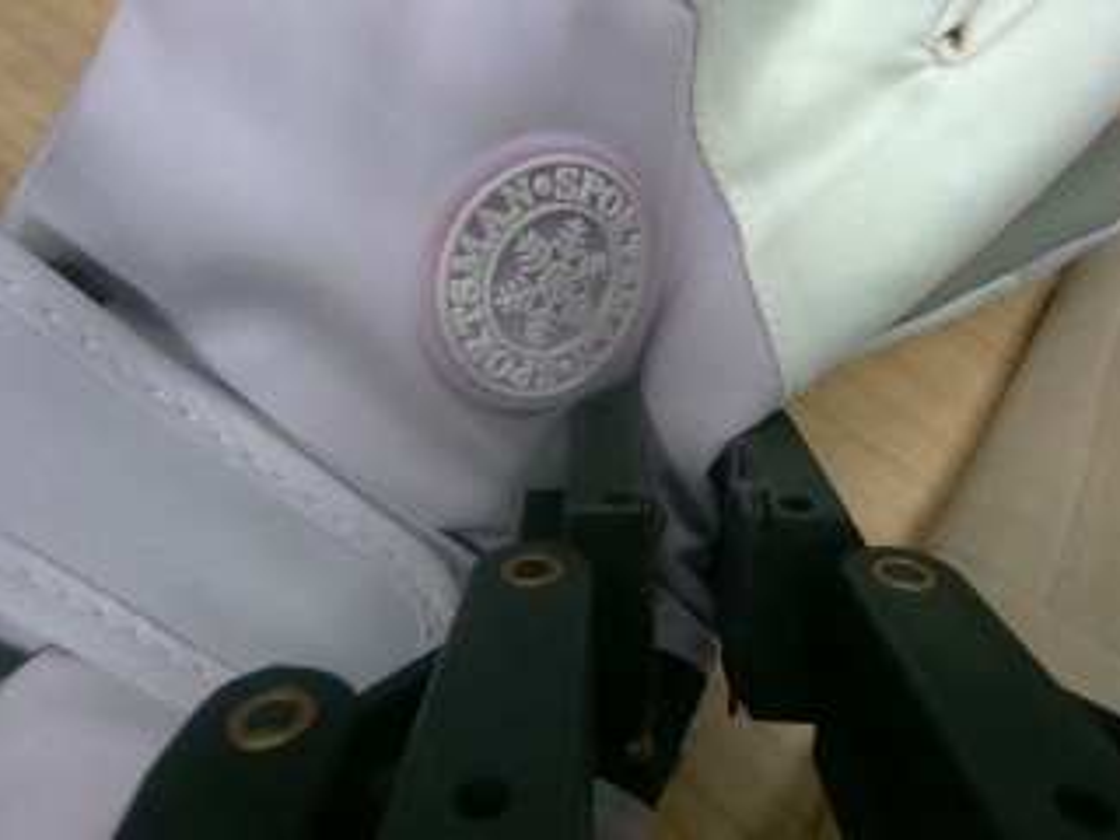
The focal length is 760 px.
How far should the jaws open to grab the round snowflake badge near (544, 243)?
2.5 centimeters

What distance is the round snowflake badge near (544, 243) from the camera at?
9.2 centimeters

